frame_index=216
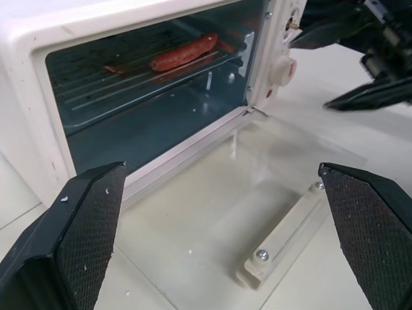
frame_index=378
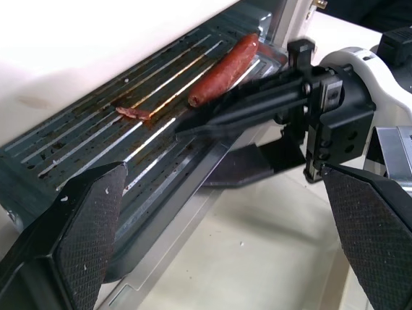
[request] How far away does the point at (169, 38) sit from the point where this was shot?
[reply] 0.086 metres
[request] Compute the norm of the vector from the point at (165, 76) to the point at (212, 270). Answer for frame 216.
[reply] 0.194 metres
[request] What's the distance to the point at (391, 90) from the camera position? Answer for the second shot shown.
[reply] 0.137 metres
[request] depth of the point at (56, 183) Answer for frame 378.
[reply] 0.152 metres
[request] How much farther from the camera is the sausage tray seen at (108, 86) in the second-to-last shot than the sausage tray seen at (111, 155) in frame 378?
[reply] 0.109 metres
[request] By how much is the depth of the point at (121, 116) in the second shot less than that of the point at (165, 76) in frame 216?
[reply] 0.105 metres
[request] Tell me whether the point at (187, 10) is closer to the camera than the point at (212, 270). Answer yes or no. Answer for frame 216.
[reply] Yes
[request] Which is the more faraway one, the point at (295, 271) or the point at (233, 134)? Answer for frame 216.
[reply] The point at (233, 134)
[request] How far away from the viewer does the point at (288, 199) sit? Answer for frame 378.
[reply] 0.274 metres
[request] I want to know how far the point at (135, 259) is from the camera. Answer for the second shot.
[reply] 0.124 metres
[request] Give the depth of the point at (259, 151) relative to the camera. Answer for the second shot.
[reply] 0.199 metres
